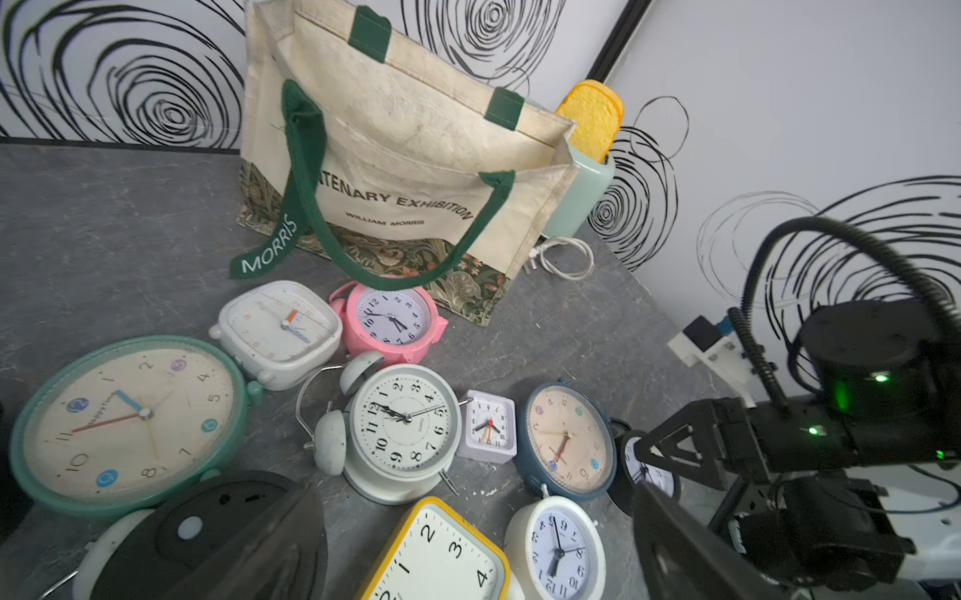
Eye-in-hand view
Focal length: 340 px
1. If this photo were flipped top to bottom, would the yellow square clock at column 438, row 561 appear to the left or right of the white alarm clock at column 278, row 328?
right
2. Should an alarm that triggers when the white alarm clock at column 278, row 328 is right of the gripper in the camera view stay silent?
yes
